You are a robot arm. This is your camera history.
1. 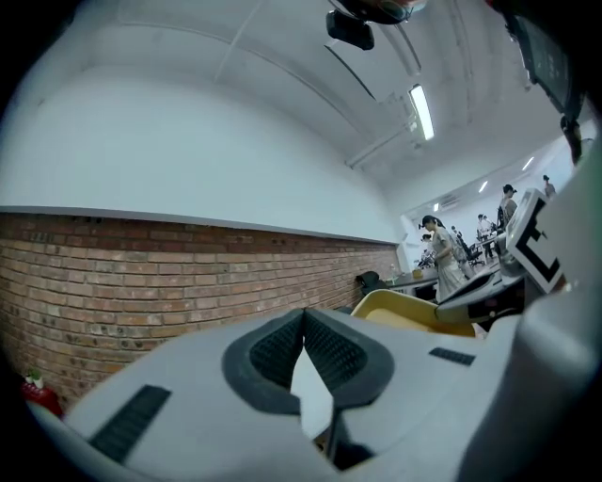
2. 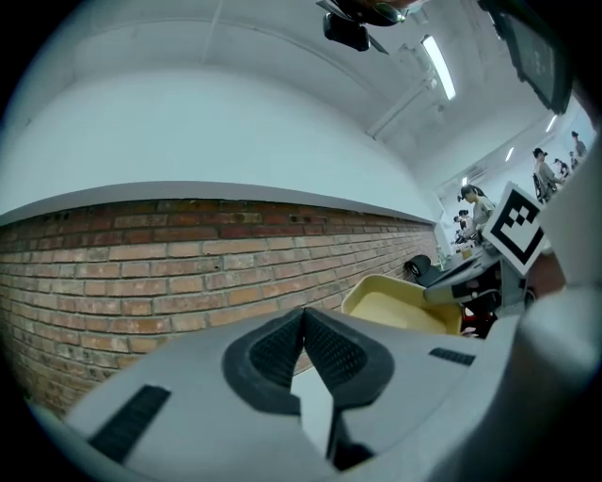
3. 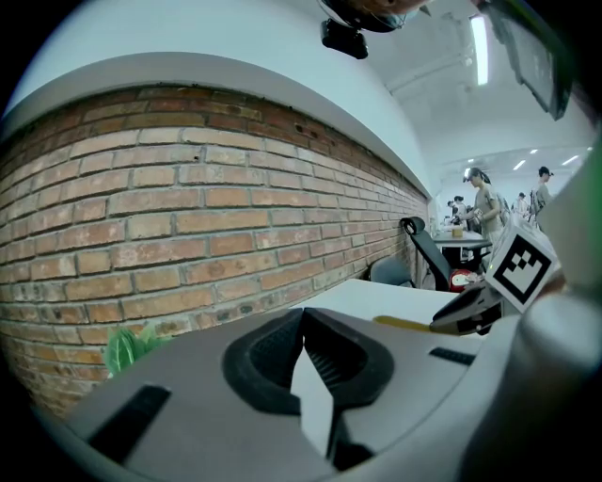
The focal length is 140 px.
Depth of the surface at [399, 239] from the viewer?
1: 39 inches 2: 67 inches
1: 39 inches
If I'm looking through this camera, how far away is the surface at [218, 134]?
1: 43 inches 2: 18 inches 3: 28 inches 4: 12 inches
4: 12 inches
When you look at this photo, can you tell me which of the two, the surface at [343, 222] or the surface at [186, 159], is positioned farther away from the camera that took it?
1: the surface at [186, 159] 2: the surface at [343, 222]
2: the surface at [343, 222]
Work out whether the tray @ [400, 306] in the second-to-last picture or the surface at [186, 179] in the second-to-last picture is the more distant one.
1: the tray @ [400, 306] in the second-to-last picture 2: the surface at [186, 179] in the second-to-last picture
2: the surface at [186, 179] in the second-to-last picture
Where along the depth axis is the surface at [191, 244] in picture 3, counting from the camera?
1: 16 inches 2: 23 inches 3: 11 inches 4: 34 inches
3: 11 inches
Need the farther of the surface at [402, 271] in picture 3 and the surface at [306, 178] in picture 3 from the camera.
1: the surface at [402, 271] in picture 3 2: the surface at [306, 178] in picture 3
1: the surface at [402, 271] in picture 3
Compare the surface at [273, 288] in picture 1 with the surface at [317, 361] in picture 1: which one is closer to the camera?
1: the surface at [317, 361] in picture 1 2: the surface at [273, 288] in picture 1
1: the surface at [317, 361] in picture 1
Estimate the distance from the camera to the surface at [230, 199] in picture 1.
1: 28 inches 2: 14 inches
1: 28 inches
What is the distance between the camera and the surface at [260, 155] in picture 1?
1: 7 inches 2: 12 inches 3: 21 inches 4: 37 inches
4: 37 inches
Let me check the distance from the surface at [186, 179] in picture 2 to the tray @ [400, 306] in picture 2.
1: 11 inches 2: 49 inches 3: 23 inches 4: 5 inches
3: 23 inches
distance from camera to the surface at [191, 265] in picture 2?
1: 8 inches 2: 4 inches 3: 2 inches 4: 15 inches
4: 15 inches
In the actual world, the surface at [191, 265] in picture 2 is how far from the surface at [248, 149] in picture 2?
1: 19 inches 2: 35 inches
1: 19 inches
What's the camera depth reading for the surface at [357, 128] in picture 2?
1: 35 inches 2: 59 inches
2: 59 inches
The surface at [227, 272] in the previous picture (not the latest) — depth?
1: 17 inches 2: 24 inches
1: 17 inches
